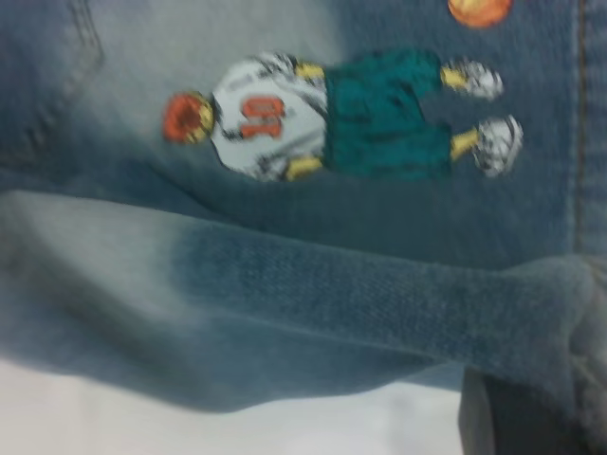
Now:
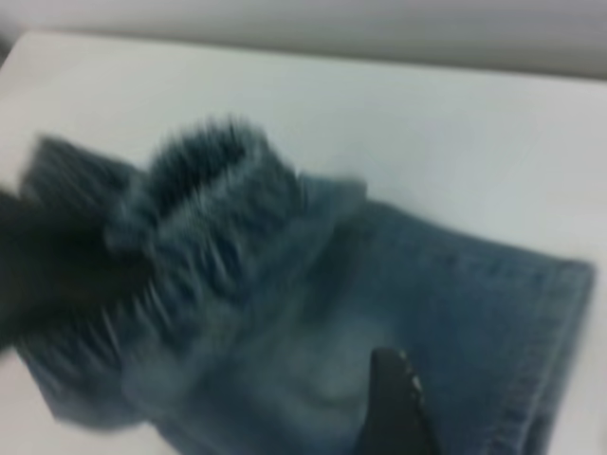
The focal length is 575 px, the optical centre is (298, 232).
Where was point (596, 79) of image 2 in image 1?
out of view
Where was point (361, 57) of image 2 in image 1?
out of view
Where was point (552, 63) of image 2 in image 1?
out of view
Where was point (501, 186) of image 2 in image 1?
out of view
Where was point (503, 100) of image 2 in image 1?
out of view
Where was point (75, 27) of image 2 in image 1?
out of view
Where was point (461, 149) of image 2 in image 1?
out of view
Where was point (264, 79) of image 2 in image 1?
out of view
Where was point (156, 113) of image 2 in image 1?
out of view
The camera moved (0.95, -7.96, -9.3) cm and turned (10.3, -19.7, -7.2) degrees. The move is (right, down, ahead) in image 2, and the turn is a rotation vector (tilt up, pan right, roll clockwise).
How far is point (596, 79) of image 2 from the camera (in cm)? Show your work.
Same point in image 1: out of view, so can't triangulate
Estimated depth ≈ 44.0 cm
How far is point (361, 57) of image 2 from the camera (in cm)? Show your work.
Same point in image 1: out of view, so can't triangulate
Estimated depth ≈ 55.0 cm
